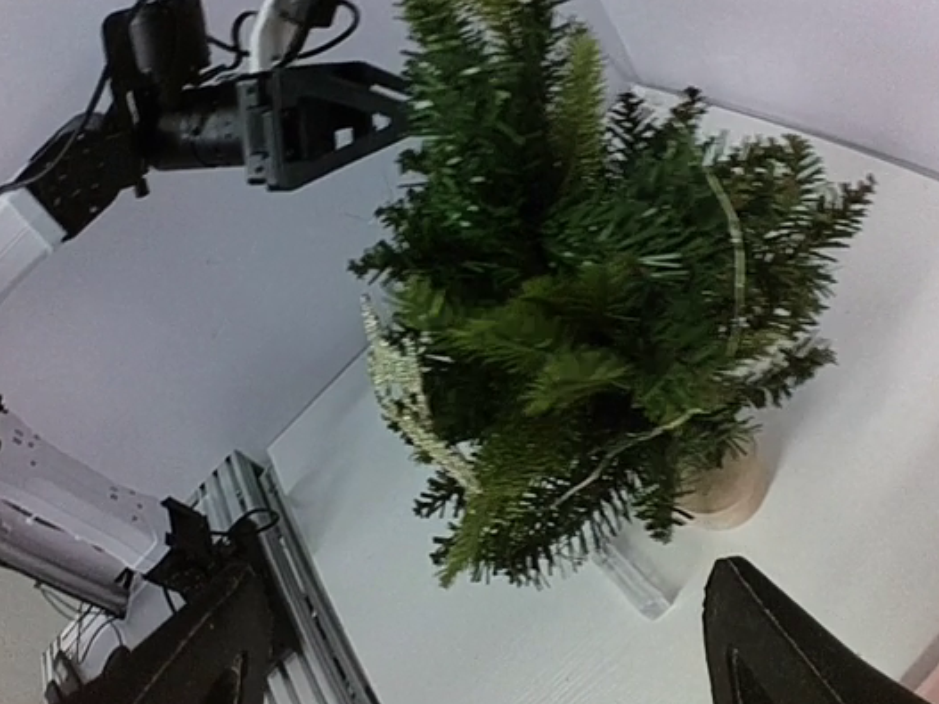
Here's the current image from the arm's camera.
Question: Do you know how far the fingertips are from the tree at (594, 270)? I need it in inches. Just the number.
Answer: 4.3

